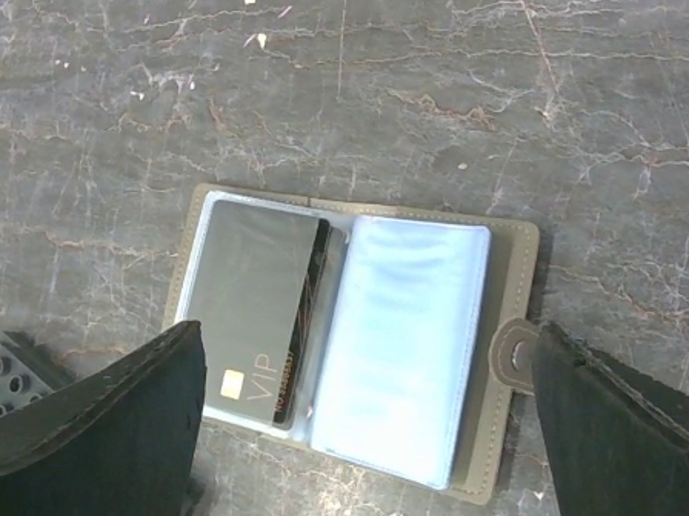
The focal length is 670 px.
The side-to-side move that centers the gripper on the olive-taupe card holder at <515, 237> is 5.4 centimetres right.
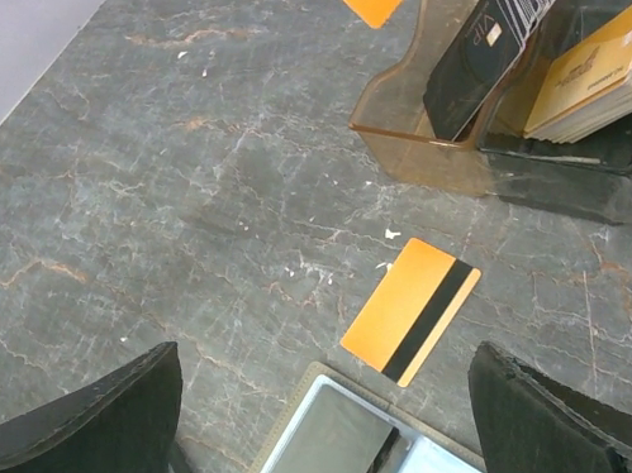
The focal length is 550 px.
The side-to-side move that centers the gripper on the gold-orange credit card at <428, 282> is 6.3 centimetres right.
